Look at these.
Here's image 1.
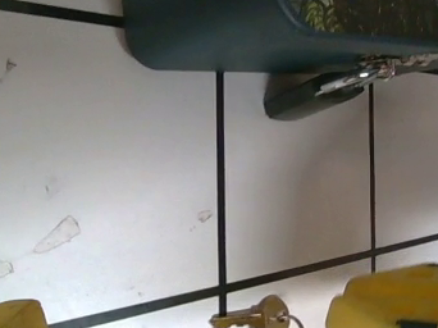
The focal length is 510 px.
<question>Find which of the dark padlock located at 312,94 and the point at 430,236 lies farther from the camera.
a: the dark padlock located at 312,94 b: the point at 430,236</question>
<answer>b</answer>
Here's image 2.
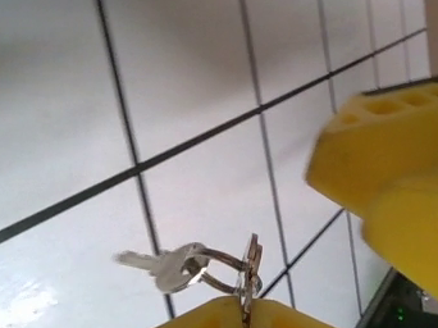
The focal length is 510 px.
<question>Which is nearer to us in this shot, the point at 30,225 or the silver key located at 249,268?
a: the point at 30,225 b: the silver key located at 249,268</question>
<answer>b</answer>
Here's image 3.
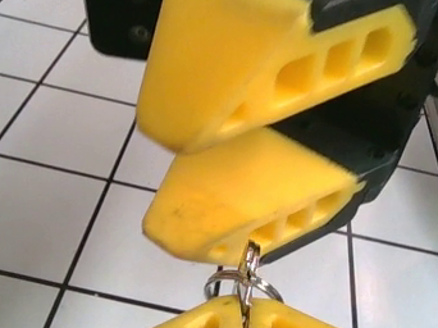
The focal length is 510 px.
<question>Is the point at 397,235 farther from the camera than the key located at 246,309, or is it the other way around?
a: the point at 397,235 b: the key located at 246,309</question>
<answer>a</answer>
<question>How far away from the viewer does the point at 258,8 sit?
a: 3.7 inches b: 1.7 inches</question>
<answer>a</answer>
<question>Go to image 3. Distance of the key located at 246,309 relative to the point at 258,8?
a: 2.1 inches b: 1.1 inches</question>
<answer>a</answer>
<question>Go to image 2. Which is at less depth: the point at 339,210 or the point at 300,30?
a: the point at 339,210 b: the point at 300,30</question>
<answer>b</answer>
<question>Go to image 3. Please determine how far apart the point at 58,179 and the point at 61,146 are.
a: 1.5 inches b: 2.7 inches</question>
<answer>a</answer>
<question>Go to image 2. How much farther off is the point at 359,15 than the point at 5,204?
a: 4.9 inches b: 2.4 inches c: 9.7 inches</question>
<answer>c</answer>
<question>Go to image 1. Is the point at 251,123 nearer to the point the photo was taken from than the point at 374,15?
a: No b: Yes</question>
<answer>a</answer>
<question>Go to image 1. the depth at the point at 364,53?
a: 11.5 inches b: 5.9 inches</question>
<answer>b</answer>
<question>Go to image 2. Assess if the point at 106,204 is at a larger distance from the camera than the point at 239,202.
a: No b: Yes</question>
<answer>a</answer>
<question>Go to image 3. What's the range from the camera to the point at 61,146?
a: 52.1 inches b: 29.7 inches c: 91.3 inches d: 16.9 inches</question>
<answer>d</answer>
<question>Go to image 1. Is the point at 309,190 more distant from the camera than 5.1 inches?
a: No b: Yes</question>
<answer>b</answer>
